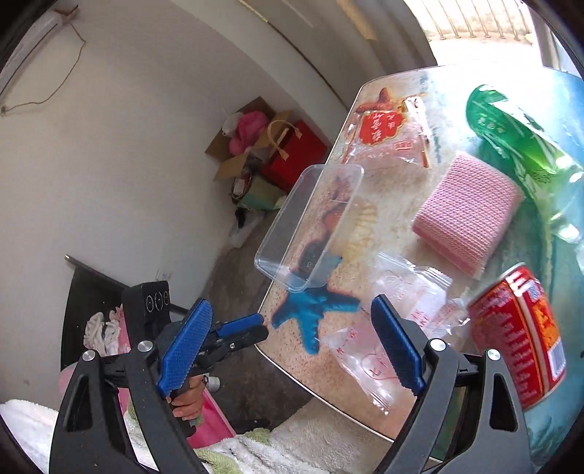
**What's the distance from my viewpoint to the spot at [210, 170]?
A) 141.3 centimeters B) 73.8 centimeters**
A) 141.3 centimeters

**Of the two, the spot at [106, 293] and the spot at [421, 170], which one is farther back?
A) the spot at [421, 170] B) the spot at [106, 293]**
B) the spot at [106, 293]

**Find the distance between the spot at [280, 96] and the camera.
A) 100.8 centimeters B) 144.6 centimeters C) 70.2 centimeters**
A) 100.8 centimeters

**From this vantage point, how far off is the spot at [230, 312]?
A) 250.0 centimeters B) 126.1 centimeters C) 63.6 centimeters**
B) 126.1 centimeters

